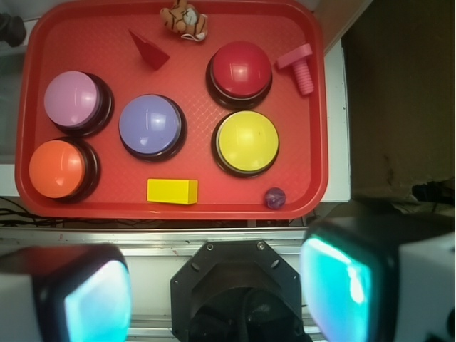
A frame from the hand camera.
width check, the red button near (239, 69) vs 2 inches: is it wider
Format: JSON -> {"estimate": true}
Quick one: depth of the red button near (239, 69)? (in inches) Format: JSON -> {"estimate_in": 11.0}
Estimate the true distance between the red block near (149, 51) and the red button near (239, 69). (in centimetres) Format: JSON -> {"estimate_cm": 11.2}
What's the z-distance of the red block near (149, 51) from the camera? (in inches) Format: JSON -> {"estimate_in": 11.0}
